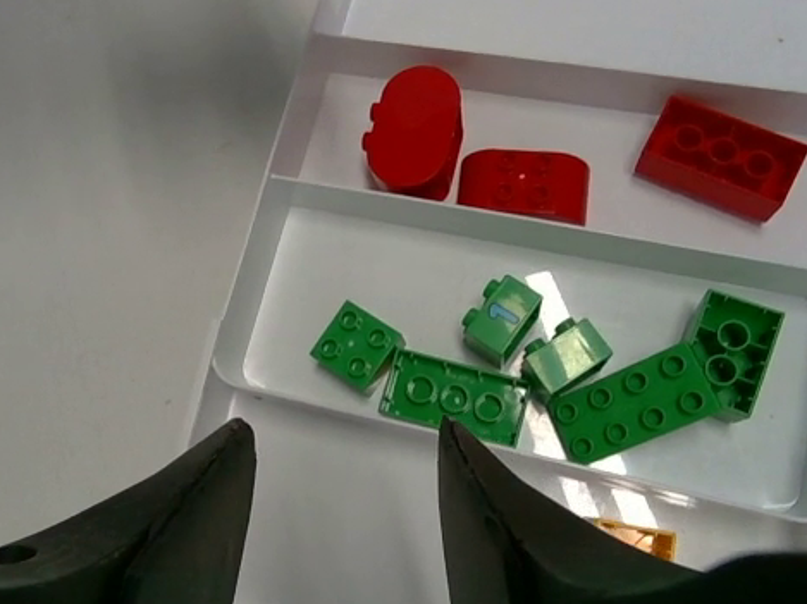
Query: Measured horizontally, which side edge of the photo is a longer distance from the red lego at (711, 157): left or right?
Result: Left.
Query: Is it true that the red lego at (711, 157) is anywhere but the left half of the image?
Result: Yes.
